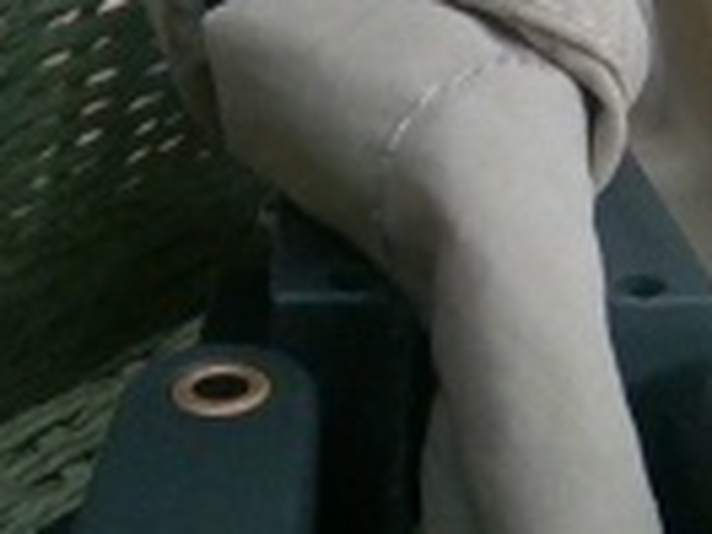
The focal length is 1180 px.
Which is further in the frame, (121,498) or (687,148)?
(687,148)

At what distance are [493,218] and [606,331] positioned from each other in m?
0.01

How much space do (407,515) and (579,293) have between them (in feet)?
0.07

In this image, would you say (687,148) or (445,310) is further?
(687,148)

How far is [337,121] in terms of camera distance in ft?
0.28

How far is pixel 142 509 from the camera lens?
0.215 ft

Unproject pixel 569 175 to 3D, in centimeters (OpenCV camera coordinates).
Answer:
(1.5, -0.6, 8.1)

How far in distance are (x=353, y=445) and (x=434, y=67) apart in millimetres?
28

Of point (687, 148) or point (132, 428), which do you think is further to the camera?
point (687, 148)

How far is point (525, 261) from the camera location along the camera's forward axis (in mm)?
76

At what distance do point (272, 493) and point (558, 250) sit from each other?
0.081 ft

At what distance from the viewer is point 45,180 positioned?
0.25m

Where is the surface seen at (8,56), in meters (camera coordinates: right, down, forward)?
(-0.065, -0.039, 0.215)

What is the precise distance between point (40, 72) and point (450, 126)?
162 millimetres

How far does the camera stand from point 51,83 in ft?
0.76

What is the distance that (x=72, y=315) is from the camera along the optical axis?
0.28 metres

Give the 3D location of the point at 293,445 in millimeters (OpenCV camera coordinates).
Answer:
(-4, 11, 71)

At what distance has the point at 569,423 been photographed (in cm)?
7.3

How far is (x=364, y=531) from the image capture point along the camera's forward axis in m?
0.09

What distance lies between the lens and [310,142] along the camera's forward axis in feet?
0.29

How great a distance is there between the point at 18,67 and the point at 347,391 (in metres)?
0.16
